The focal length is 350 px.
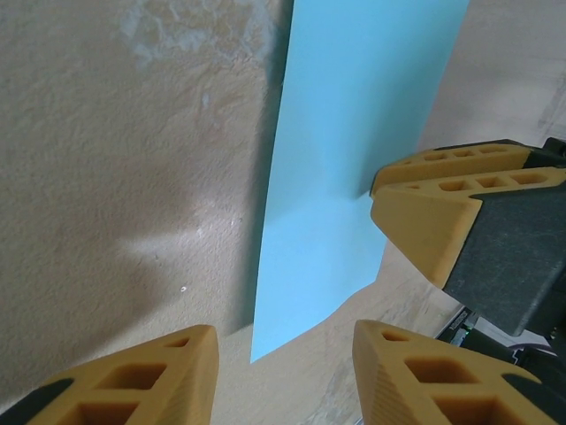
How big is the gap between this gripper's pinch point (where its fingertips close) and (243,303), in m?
0.035

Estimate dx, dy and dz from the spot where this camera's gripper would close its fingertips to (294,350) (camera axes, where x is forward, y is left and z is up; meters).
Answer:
(0.074, -0.007, -0.034)

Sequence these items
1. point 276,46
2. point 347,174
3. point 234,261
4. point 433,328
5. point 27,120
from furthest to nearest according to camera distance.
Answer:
1. point 433,328
2. point 347,174
3. point 234,261
4. point 276,46
5. point 27,120

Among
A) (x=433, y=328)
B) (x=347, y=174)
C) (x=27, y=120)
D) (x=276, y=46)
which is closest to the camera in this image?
(x=27, y=120)

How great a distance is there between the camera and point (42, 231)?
0.070 m

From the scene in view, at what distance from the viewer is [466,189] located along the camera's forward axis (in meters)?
0.118

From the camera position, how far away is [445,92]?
0.560 ft

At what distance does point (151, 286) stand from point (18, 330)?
1.19 inches

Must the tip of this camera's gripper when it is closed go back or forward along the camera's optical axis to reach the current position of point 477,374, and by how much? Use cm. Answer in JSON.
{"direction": "back", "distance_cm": 3.1}

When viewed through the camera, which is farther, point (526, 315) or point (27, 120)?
point (526, 315)

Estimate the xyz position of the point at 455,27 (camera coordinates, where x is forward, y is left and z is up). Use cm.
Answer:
(15.2, -7.8, 8.1)

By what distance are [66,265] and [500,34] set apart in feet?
0.762

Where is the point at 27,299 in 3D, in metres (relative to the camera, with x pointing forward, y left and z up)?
(0.073, 0.054, -0.019)

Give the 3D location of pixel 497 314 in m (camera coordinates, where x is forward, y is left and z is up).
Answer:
(0.123, -0.079, -0.038)

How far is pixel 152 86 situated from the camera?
0.074 metres

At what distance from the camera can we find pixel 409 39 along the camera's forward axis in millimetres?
131

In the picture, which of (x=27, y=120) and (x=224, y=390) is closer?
(x=27, y=120)

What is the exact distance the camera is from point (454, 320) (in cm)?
43.0

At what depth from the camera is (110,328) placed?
91 millimetres

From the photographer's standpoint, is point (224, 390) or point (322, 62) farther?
point (224, 390)

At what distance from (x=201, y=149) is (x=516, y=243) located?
10.3 cm

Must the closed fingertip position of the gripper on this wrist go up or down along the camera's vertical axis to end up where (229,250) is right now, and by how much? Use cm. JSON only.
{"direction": "up", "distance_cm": 2.2}

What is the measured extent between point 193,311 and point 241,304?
2.1cm

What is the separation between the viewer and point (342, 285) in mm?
175

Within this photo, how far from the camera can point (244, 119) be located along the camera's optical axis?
0.094 meters

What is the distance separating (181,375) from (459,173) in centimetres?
13.3

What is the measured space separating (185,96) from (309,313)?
4.61 inches
